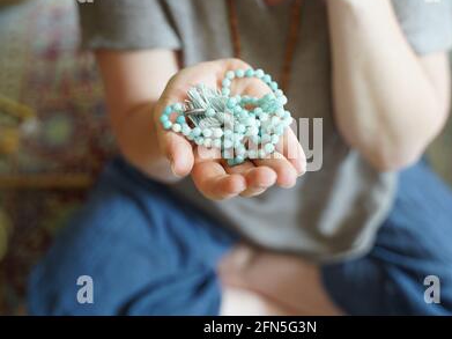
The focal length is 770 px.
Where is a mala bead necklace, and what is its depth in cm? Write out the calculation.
Position in the image: (231, 118)
Opposite edges: (161, 117), (291, 119)
Apparent span = sqrt((291 - 161)^2 + (119 - 117)^2) = 130 px
Physical span: about 10.0 cm
Depth = focal length * physical span / apparent span = 770 * 10.0 / 130 = 59.2 cm
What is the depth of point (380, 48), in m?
0.732
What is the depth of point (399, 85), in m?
0.774
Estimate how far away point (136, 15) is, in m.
0.735
